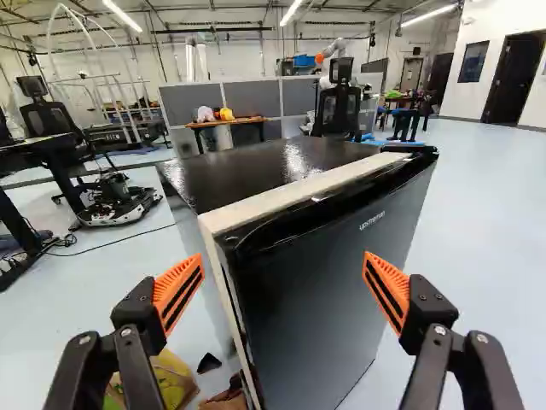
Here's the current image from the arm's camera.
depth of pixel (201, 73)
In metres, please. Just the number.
2.70
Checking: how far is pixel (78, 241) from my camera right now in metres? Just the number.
1.60
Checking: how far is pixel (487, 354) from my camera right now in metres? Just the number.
0.09
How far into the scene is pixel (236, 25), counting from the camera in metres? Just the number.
5.17
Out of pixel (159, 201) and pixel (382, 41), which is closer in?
pixel (159, 201)
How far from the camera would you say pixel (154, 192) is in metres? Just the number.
2.15
